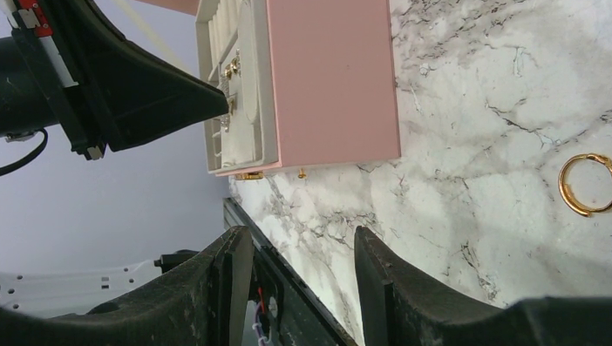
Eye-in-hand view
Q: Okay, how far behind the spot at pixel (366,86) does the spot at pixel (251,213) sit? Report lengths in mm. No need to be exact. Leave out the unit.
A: 390
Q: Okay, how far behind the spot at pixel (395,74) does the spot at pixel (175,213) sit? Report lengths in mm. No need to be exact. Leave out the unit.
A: 562
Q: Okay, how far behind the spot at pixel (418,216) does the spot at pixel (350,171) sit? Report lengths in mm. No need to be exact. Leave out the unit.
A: 72
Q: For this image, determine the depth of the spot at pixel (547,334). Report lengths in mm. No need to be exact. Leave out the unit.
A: 30
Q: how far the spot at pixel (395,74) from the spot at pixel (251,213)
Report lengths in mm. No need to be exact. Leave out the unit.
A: 426
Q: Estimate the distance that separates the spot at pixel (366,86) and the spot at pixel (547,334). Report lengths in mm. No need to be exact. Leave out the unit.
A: 205
